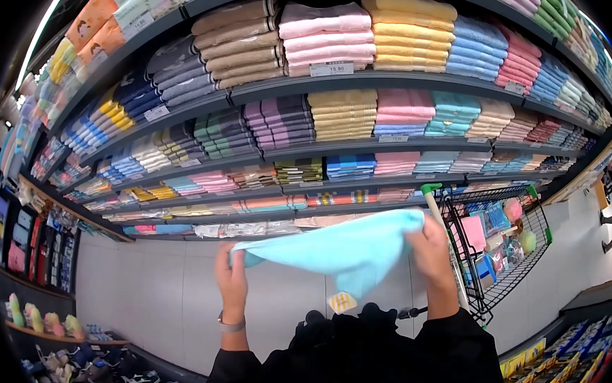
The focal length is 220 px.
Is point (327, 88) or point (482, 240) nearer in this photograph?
point (327, 88)

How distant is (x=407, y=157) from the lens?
80.7cm

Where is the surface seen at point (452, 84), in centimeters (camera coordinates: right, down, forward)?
(47.2, -35.9, 53.3)

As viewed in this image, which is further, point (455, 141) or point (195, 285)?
point (195, 285)

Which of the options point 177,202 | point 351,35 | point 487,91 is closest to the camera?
point 351,35

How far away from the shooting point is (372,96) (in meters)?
0.54

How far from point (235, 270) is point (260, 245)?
75mm

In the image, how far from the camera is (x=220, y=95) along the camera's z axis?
1.689 feet

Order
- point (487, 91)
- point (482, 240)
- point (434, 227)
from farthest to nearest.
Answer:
point (482, 240) → point (487, 91) → point (434, 227)

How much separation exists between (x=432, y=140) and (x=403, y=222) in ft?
2.04

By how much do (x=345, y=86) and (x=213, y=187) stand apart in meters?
0.79

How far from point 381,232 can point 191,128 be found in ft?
2.22

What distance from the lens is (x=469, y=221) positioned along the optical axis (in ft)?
2.83

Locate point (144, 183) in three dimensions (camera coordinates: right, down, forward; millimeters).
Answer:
(-872, -57, 939)

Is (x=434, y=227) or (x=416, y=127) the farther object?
(x=416, y=127)

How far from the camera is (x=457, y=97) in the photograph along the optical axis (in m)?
0.53

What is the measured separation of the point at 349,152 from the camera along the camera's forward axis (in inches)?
31.74

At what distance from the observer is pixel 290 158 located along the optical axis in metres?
0.82

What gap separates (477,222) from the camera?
0.82 m

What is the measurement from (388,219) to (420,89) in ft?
1.75

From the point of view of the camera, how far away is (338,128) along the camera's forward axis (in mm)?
664

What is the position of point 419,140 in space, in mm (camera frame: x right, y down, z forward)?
(405, -188, 696)

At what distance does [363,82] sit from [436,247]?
0.45 meters
